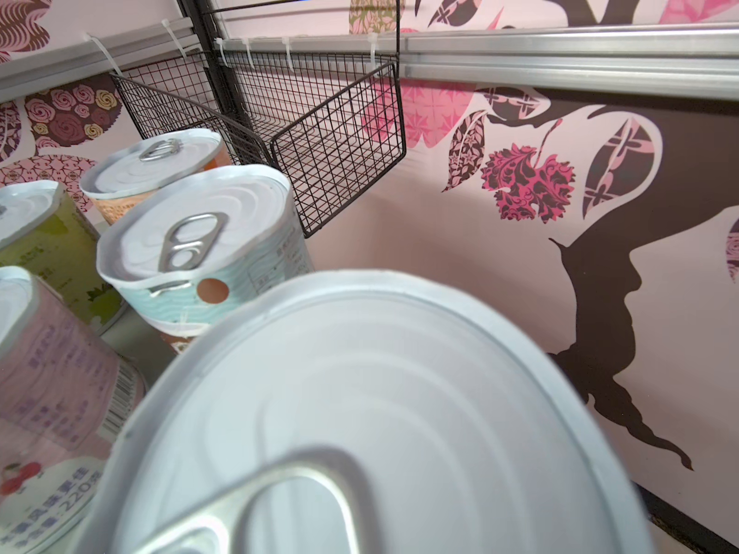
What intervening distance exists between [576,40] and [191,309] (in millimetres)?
261

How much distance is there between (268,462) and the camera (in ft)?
0.273

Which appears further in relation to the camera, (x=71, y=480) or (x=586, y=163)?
(x=586, y=163)

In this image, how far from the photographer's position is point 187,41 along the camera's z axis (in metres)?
0.426

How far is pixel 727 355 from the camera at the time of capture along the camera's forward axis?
277mm

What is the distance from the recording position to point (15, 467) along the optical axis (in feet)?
0.302

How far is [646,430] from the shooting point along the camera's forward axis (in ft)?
1.215

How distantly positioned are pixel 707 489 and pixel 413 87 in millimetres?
512

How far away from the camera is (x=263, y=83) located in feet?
1.504

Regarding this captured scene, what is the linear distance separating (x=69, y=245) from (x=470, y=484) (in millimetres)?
198

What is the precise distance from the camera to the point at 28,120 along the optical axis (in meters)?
0.366

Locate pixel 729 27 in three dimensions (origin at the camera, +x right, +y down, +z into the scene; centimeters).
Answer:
(18.5, -12.0, 15.9)

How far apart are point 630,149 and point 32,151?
0.649 m

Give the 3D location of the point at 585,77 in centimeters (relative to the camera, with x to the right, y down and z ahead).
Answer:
(13.9, -12.1, 19.8)

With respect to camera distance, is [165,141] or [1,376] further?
[165,141]

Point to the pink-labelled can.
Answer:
(27, 383)

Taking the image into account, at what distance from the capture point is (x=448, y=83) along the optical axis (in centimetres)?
29.3

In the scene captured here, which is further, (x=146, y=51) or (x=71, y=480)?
(x=146, y=51)
